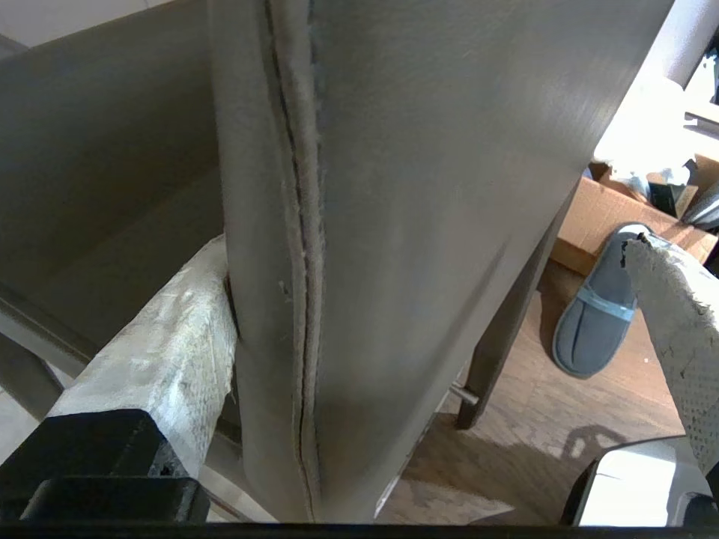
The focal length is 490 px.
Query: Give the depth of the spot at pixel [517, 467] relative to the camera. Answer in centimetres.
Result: 76.5 cm
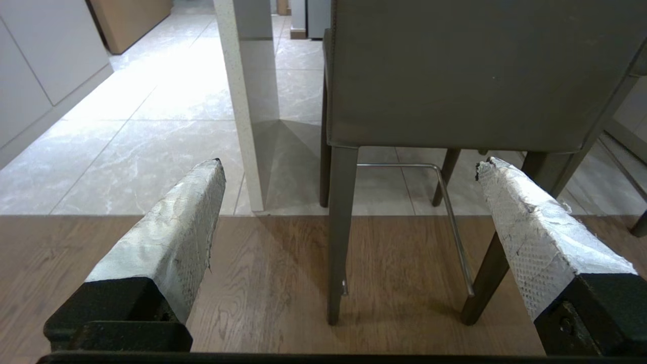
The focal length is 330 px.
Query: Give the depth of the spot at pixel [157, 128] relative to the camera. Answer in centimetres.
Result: 145.5 cm
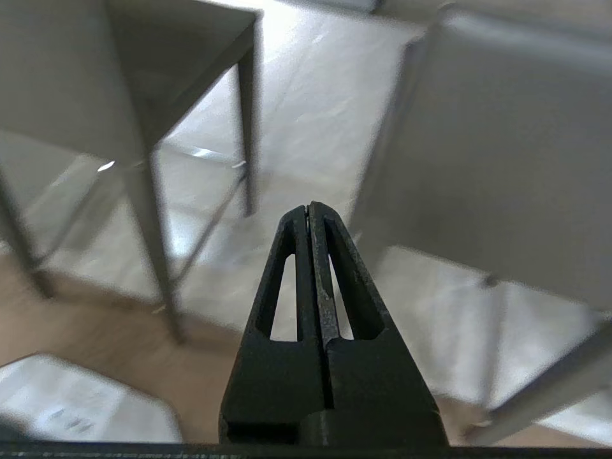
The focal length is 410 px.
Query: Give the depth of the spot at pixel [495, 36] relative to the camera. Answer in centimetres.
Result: 28.5 cm
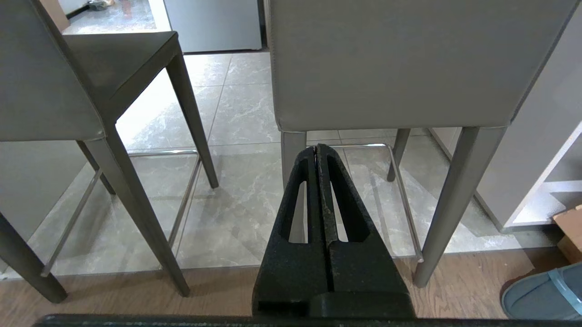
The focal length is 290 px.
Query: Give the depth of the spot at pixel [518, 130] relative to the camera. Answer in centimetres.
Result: 74.2 cm
